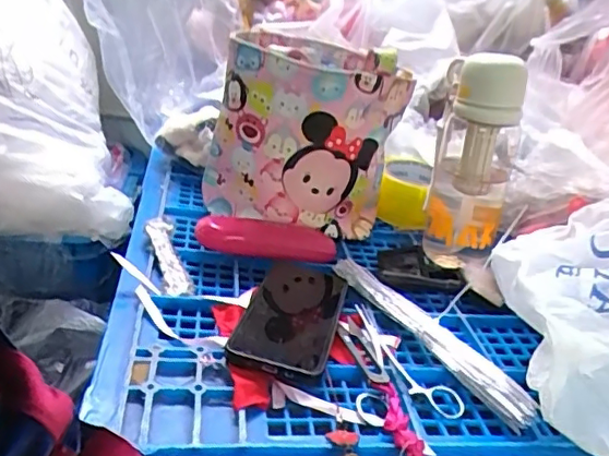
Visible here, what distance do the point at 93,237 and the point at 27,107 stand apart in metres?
0.211

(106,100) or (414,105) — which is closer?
(414,105)

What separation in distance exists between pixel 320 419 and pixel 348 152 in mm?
293

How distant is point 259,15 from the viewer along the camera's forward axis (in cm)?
88.2

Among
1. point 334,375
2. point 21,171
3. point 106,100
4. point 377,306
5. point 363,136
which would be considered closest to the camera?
point 334,375

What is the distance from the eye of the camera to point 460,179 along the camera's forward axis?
67.8 cm

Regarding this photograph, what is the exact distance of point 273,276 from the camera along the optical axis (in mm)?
681

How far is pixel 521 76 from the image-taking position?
556mm

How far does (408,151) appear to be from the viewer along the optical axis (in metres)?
0.796

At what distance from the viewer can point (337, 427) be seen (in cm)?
44.4

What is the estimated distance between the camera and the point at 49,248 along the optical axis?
0.915 m

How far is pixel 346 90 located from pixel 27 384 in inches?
16.23

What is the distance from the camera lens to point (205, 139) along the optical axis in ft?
2.432

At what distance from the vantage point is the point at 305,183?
0.638 meters

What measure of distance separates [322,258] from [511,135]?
0.235 meters

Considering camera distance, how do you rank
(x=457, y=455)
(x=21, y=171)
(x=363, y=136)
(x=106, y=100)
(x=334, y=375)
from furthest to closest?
(x=106, y=100) > (x=21, y=171) > (x=363, y=136) > (x=334, y=375) > (x=457, y=455)

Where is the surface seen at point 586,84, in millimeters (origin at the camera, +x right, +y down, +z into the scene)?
(326, -166, 705)

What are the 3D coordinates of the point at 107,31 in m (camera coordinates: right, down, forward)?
(-0.227, -0.227, 0.705)

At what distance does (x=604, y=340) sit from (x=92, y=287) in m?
0.780

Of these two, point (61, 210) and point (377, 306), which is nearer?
point (377, 306)

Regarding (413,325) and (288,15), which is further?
(288,15)

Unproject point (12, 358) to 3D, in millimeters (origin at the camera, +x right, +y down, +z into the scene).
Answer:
(-149, 66, 311)

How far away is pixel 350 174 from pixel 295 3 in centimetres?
37.1
